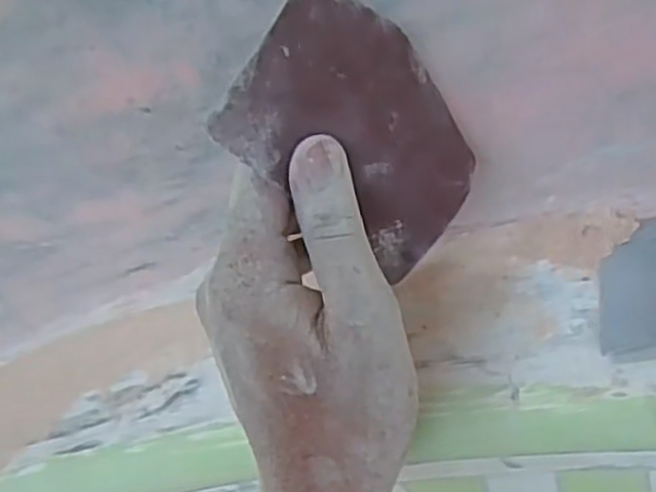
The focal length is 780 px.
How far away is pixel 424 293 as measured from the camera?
340 mm

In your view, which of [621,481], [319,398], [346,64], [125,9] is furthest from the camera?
[621,481]

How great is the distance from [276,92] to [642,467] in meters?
0.295

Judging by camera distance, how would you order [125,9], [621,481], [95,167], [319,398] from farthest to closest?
1. [621,481]
2. [95,167]
3. [125,9]
4. [319,398]

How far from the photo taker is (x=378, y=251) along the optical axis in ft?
0.985

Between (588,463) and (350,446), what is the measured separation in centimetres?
20.6

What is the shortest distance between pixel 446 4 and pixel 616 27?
64mm

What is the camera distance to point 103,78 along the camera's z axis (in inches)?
13.50

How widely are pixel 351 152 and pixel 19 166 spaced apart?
18.2 cm

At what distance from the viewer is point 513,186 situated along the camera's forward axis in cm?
33.2

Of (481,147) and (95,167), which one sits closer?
(481,147)

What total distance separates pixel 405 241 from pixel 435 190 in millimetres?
23

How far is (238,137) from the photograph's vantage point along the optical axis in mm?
267

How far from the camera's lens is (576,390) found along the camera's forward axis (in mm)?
282

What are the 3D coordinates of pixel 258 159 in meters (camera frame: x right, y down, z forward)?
(-0.023, -0.029, 0.270)

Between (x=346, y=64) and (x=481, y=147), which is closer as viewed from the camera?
(x=346, y=64)

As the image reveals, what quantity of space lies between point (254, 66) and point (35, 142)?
15.4 centimetres

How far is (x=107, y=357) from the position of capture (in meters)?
0.414

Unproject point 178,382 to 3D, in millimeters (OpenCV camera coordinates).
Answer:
(-68, 64, 369)

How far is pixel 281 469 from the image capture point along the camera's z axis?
0.262 metres

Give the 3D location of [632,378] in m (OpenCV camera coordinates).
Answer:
(0.112, 0.049, 0.276)

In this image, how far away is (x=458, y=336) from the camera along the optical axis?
0.316 m

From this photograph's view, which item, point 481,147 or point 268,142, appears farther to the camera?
point 481,147
